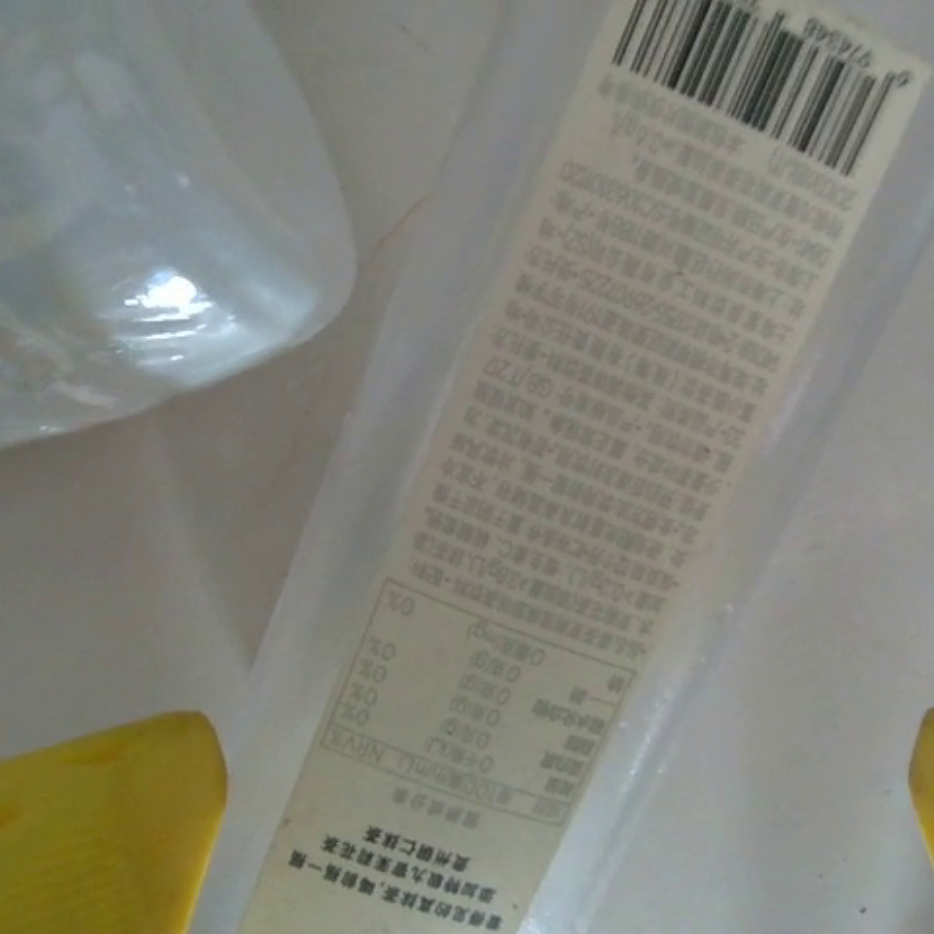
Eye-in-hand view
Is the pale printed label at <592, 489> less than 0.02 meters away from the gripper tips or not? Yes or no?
No
